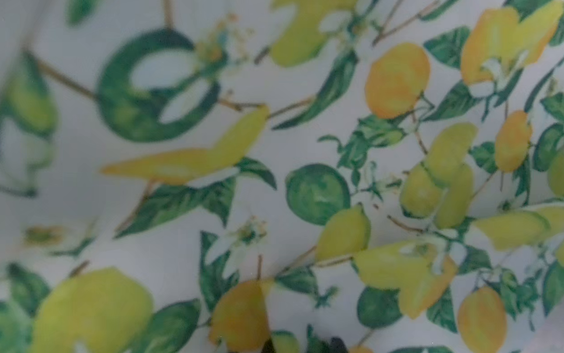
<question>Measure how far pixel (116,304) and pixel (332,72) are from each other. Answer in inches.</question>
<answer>roughly 3.1 in</answer>
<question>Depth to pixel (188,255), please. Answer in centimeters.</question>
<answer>8.1 cm from the camera.</answer>
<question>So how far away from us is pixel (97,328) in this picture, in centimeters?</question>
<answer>7.6 cm.</answer>
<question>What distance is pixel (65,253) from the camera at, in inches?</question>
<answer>Roughly 2.8 in from the viewpoint.</answer>
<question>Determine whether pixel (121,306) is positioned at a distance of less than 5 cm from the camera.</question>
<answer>no</answer>
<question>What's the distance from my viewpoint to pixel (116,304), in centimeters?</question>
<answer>Its depth is about 7.7 cm.</answer>
